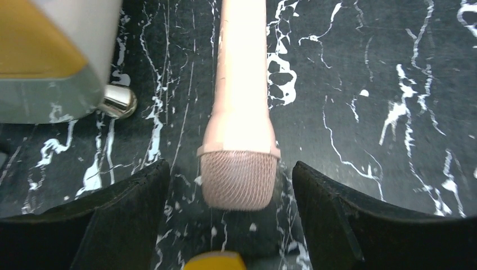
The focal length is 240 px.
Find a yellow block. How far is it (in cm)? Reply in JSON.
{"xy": [216, 260], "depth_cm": 14.3}
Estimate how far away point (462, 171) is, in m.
0.162
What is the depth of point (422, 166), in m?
0.164
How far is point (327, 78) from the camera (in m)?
0.182
